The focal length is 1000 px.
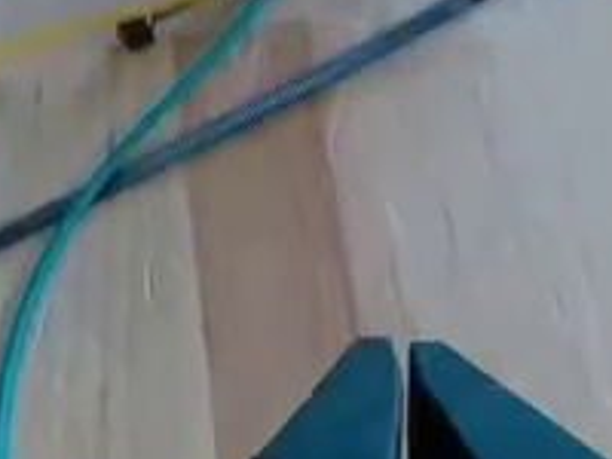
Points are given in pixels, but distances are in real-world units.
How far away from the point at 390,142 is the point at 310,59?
0.026m

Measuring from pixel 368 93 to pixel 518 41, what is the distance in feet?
0.115

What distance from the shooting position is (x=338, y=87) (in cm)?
20.9

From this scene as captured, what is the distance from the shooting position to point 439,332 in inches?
7.29

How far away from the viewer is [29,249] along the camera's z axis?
196 millimetres

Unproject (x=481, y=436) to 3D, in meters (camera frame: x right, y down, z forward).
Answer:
(0.014, 0.017, 0.080)

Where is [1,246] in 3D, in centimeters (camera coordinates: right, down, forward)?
(-6.0, 0.3, 19.6)

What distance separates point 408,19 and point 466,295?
0.214 feet

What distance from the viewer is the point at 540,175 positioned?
19.8 centimetres

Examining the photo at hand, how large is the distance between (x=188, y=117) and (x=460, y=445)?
0.139 m

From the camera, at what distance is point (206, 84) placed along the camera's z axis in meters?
0.211

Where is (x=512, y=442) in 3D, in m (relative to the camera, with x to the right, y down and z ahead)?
(0.016, 0.017, 0.079)

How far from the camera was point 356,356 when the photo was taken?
0.323 ft

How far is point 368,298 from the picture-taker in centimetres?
18.9

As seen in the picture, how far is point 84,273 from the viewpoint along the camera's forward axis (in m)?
0.193

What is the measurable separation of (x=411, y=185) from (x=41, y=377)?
80mm

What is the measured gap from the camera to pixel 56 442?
179 mm
